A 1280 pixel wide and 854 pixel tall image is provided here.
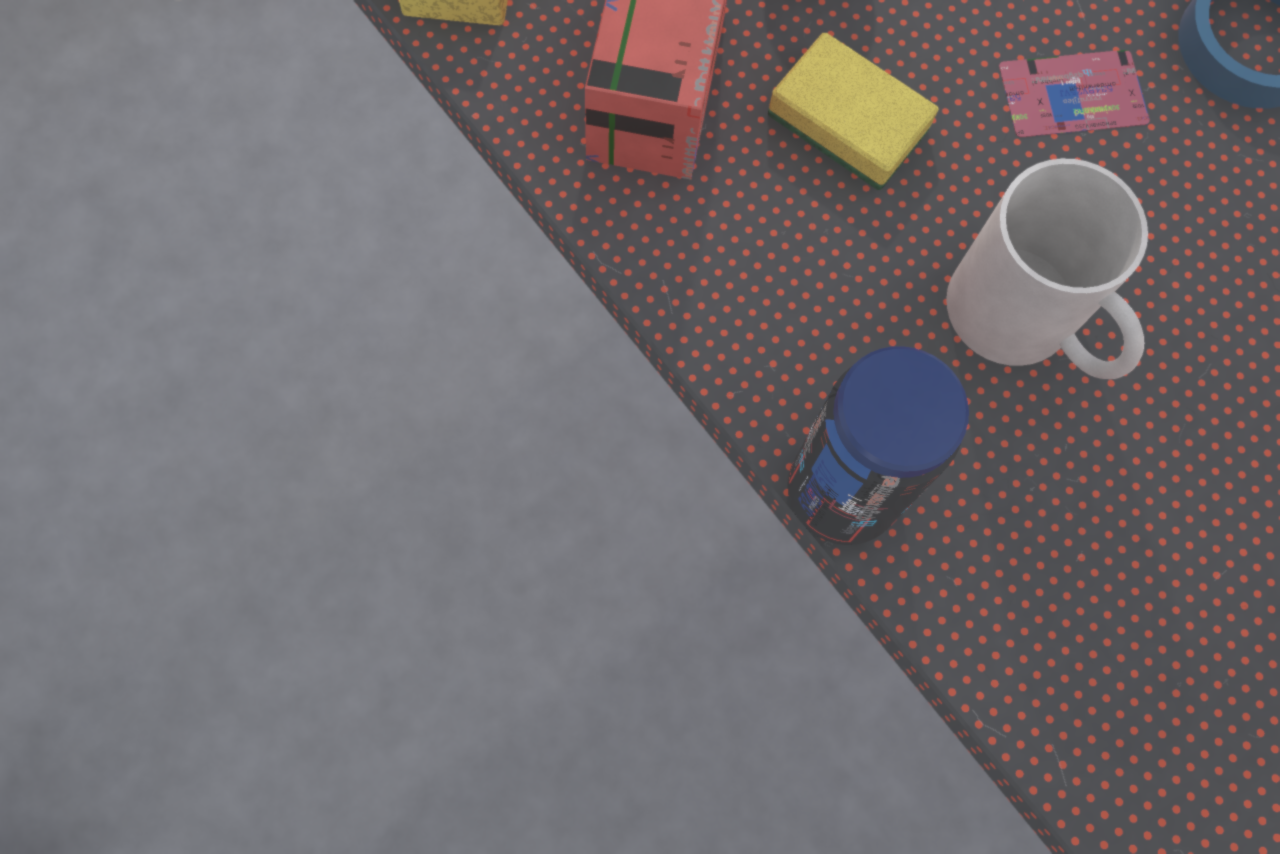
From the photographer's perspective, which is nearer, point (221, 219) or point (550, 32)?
point (550, 32)

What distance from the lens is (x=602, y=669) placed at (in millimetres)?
1612

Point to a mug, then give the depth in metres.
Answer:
(1065, 247), 0.735 metres

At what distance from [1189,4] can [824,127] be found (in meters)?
0.265

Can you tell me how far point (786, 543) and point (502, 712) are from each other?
42.6 centimetres

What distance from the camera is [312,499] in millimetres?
1667

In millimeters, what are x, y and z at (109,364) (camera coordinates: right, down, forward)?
(-716, -84, 1714)

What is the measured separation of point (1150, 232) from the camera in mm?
771

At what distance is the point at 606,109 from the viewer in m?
0.715

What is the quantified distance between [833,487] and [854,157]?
0.240 m

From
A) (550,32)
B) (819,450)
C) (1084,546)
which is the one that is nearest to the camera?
(819,450)

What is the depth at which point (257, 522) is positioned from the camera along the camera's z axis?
1.656 metres

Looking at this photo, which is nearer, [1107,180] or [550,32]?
[1107,180]

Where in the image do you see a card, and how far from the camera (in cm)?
(1073,93), 79.8 cm

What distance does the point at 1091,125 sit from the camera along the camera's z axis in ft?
2.597

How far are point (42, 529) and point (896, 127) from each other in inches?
51.96

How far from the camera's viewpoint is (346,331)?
5.706 ft

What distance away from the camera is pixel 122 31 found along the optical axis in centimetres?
187.0

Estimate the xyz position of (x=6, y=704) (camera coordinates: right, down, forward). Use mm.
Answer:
(-787, 345, 1577)
